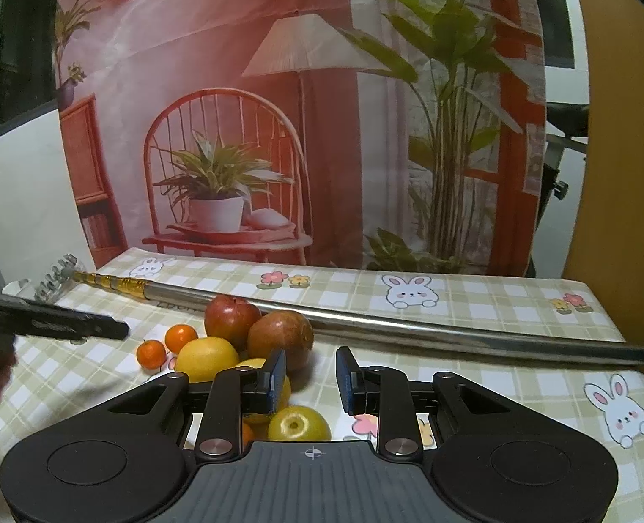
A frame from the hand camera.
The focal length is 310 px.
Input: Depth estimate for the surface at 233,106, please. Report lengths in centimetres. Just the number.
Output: 58.2
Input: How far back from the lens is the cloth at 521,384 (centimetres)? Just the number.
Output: 25.2
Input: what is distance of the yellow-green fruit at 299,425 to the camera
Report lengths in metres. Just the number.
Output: 0.202
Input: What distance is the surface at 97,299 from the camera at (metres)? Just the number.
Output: 0.438
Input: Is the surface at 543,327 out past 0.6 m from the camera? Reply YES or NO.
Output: NO
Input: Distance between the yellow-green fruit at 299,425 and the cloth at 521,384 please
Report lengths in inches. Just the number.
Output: 8.7
